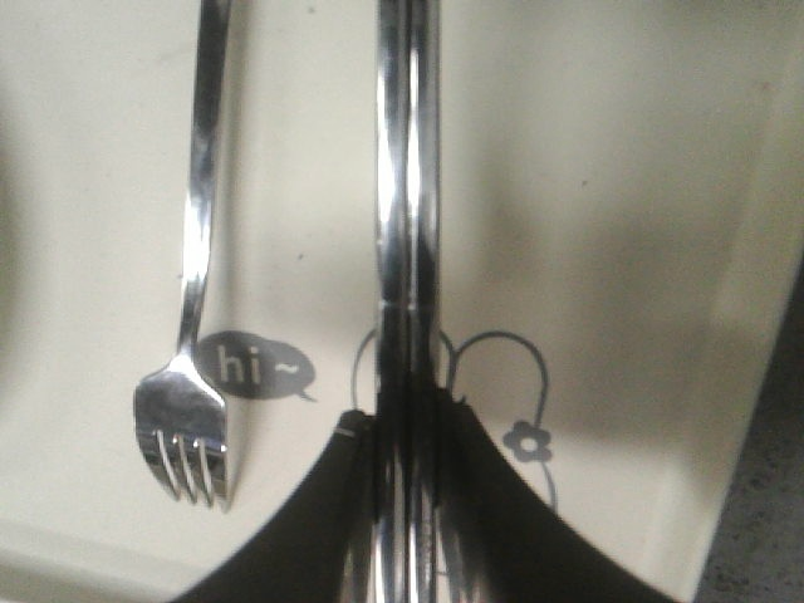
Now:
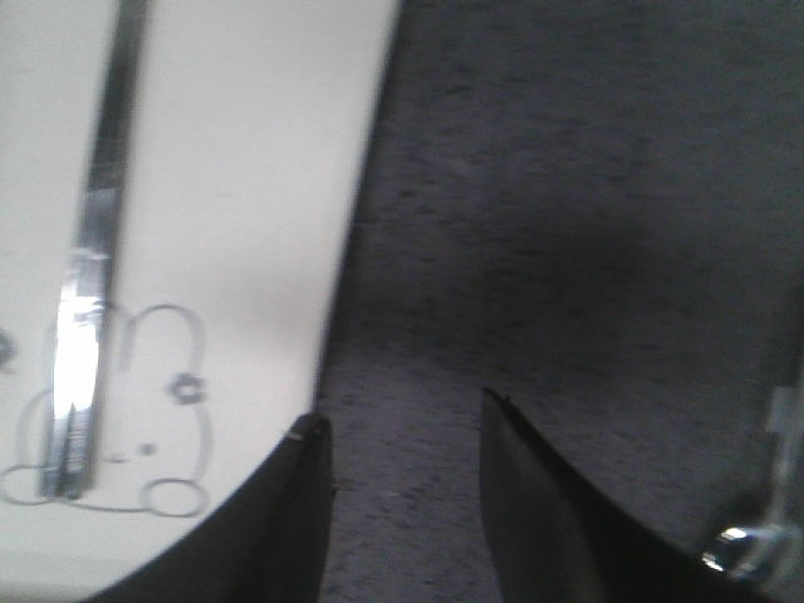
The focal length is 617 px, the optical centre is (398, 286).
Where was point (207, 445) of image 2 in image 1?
hidden
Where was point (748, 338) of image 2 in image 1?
out of view
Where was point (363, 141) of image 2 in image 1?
out of view
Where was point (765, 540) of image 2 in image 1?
out of view
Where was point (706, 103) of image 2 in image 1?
out of view
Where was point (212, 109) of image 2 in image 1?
[593, 50]
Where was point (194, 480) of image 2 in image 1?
hidden
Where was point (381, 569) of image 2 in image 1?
out of view
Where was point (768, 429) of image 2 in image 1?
out of view
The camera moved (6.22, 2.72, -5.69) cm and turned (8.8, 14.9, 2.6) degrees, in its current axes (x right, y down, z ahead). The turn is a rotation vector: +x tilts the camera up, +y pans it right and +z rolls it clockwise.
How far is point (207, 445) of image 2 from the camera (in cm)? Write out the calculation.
Same point in image 1: hidden, so can't triangulate
Depth by eye ≈ 21.0 cm
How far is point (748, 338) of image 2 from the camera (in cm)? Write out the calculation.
Same point in image 1: out of view, so can't triangulate
Depth by eye ≈ 22.6 cm
